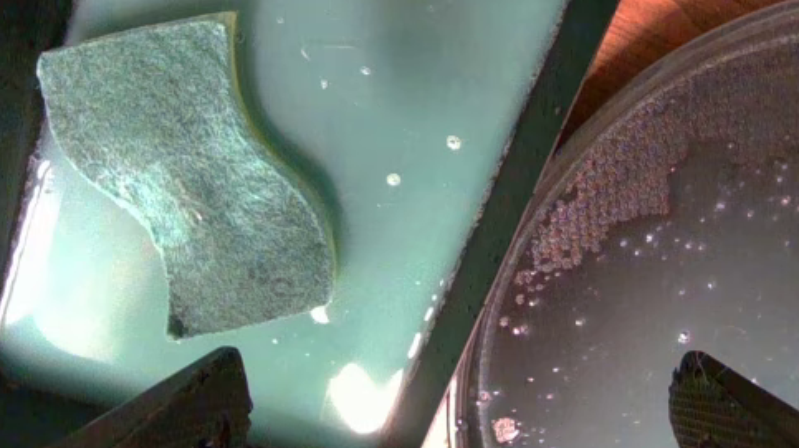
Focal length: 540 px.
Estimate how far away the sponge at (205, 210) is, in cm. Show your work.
Actual size ≈ 11.4 cm
Edge pixels: (123, 31), (257, 323)
Size in pixels = √((257 - 123)² + (323 - 31)²) = 321 px
Distance from the camera = focal length · actual size / size in pixels = 540 · 11.4 / 321 = 19.2 cm
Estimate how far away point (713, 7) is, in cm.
22.5
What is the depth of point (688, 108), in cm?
22.6
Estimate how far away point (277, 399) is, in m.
0.245
